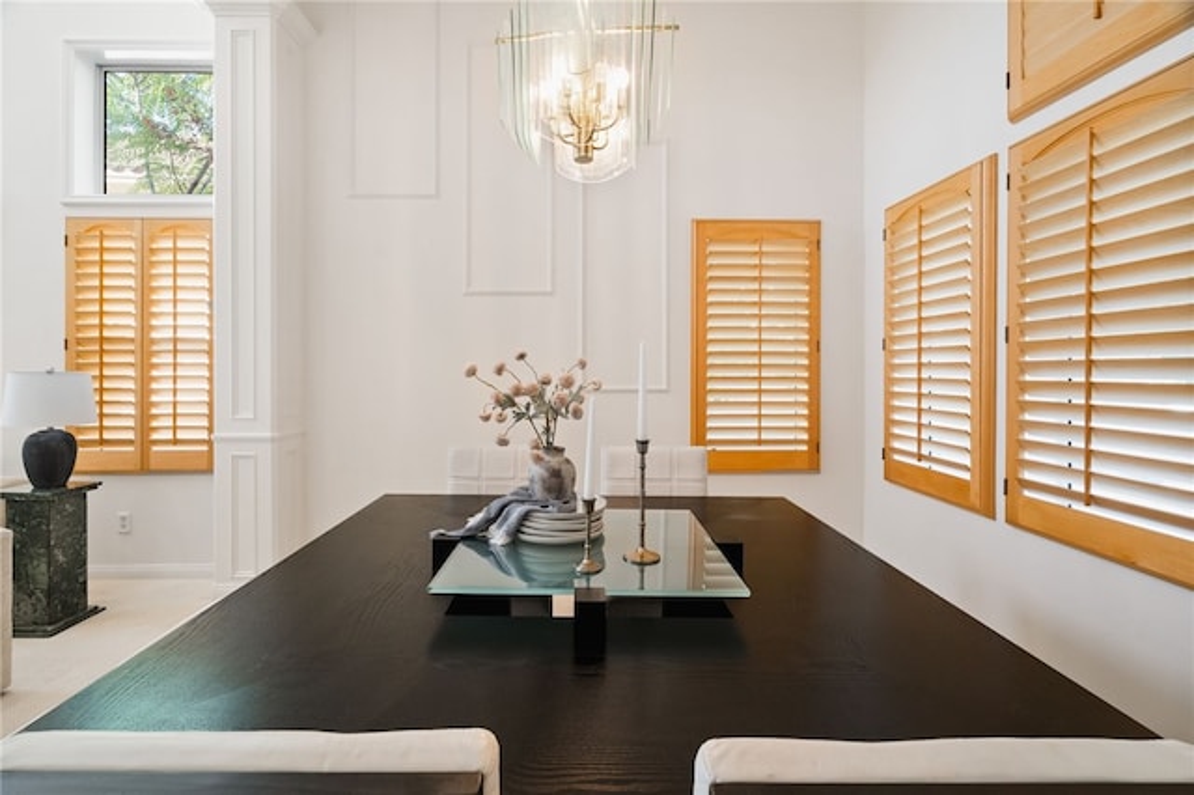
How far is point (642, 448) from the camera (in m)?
1.603
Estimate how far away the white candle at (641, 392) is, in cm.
157.5
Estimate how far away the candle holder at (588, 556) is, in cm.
147.6
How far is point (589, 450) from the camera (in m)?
1.410
